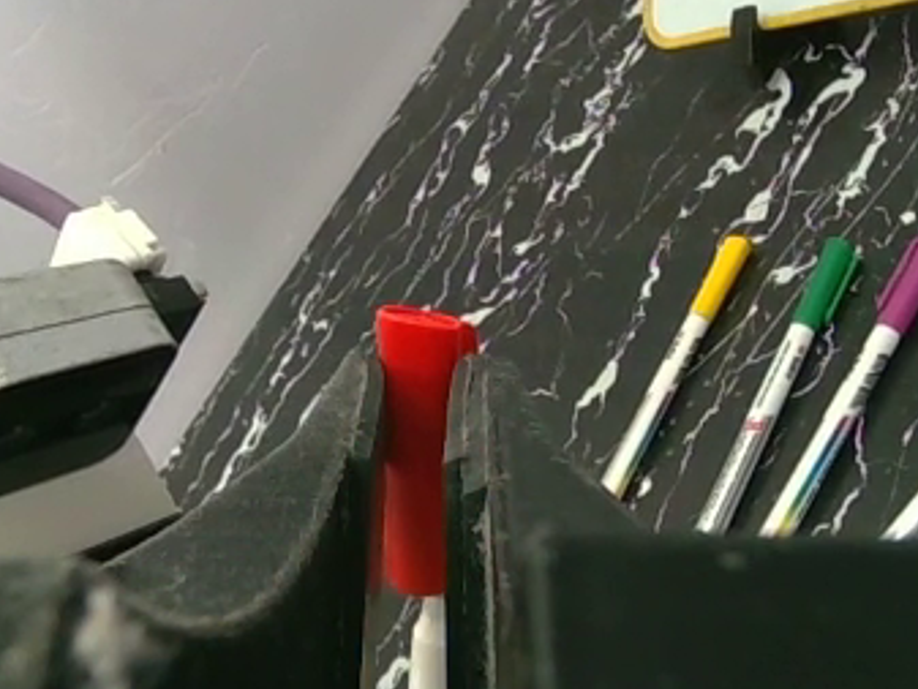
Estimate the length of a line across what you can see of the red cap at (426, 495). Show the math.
Physical size ~ 4.0 cm
Endpoints: (426, 311), (426, 595)
Size in pixels = 595 - 311 = 284 px
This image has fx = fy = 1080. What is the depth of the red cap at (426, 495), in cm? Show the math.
Distance = focal length * physical size / size in pixels = 1080 * 4.0 / 284 = 15.2 cm
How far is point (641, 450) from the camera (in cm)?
45.0
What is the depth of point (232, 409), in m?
0.75
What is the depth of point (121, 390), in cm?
20.5
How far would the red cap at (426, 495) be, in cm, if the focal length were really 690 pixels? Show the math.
Distance = focal length * physical size / size in pixels = 690 * 4.0 / 284 = 9.7 cm
